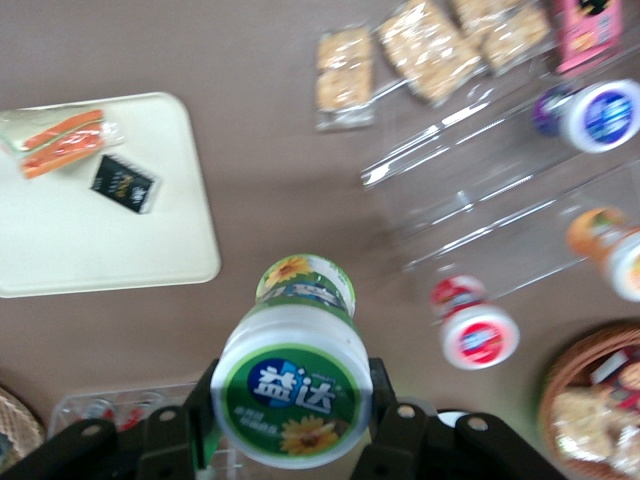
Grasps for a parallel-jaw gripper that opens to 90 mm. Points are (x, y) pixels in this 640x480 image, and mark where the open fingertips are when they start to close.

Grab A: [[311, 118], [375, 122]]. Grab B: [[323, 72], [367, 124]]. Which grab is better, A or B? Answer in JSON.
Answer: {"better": "A", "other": "slips"}

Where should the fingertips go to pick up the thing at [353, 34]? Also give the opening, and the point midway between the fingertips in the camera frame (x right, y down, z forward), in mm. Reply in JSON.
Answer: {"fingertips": [[311, 79], [378, 77]], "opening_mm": 79, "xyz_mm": [24, -192, 454]}

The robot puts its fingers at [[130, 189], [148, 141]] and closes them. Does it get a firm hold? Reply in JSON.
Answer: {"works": false, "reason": "finger_hits_object"}

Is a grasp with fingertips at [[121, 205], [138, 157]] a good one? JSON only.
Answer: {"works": true}

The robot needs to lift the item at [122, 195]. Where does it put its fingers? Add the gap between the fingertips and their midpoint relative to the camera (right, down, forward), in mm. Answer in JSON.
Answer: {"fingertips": [[124, 210], [135, 152]], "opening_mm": 86, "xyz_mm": [-265, -80, 522]}

